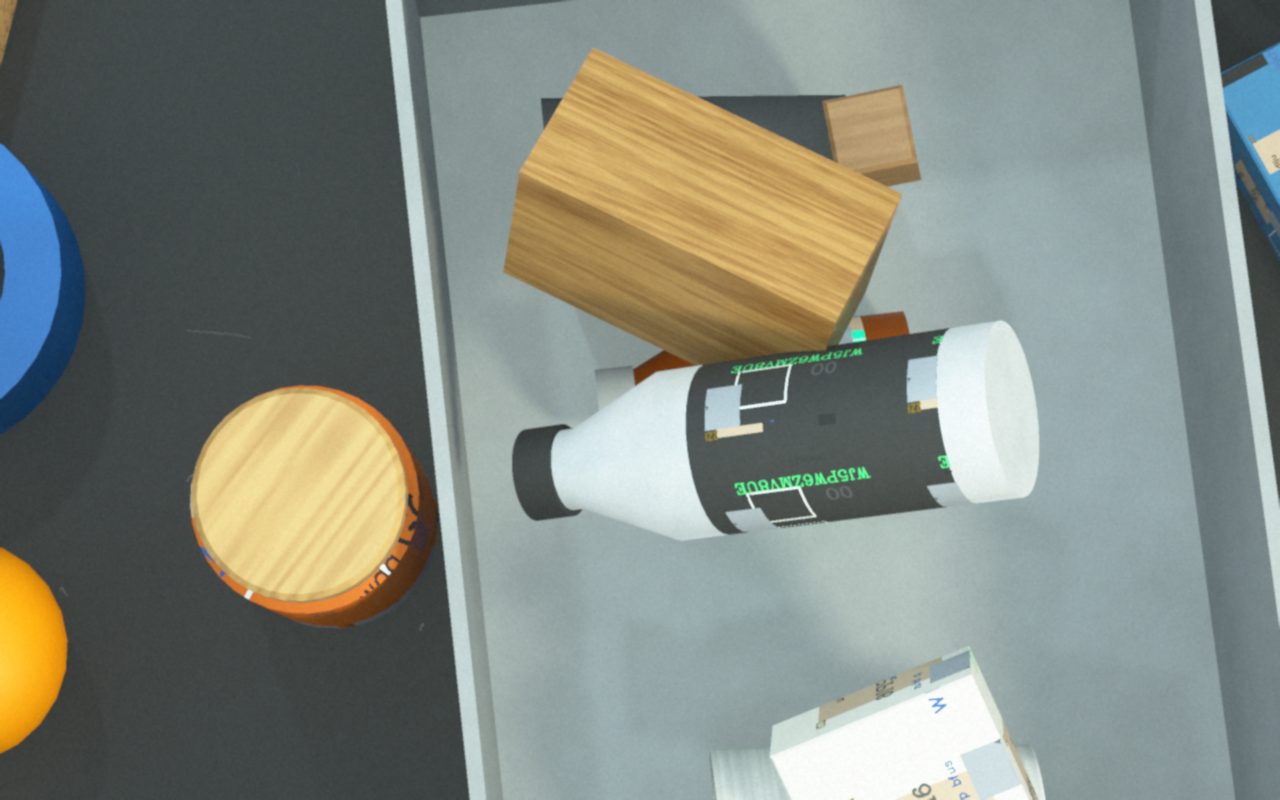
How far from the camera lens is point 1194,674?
3.684ft

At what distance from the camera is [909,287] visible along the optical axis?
1139mm

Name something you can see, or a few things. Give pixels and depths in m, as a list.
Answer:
- bottle [798, 438]: 0.988 m
- jar [314, 507]: 1.009 m

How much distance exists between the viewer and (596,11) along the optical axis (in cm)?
115.1

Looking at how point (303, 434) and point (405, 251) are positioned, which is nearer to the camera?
point (303, 434)

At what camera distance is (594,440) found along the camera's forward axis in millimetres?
1025

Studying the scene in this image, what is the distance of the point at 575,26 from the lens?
45.30 inches

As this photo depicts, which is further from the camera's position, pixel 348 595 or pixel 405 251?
pixel 405 251

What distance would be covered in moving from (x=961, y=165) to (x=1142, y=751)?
0.701ft

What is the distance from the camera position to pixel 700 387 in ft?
3.31

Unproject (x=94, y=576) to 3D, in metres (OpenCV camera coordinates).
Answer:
(-0.190, 0.061, 1.131)

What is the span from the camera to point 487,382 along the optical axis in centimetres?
113.6

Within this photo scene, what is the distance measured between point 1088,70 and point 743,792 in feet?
0.95

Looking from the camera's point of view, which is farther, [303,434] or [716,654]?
[716,654]

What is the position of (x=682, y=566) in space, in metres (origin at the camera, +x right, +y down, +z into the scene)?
(0.015, 0.058, 1.128)

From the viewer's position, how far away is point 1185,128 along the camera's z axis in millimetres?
1071

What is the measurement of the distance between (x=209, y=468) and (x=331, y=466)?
38 millimetres

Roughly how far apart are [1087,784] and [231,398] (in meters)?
0.33
